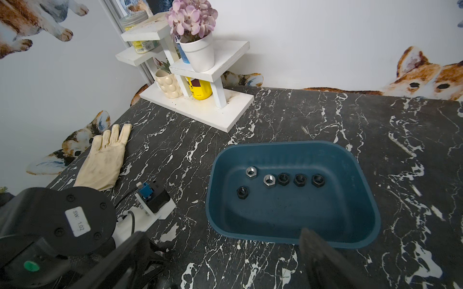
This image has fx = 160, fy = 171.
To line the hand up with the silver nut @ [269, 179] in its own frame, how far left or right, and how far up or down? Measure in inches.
The in-plane displacement from the gripper axis to the silver nut @ [269, 179] amounts to 3.6 in to the right and 4.8 in down.
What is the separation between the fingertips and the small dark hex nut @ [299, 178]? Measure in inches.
Looks like 10.8 in.
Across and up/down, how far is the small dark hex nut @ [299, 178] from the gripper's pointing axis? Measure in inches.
Move the gripper 5.9 in to the right and 4.3 in down.
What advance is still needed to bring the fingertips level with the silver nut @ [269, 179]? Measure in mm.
215 mm or so.
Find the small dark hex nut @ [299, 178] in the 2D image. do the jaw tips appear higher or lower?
In the 2D image, the jaw tips appear lower than the small dark hex nut @ [299, 178].
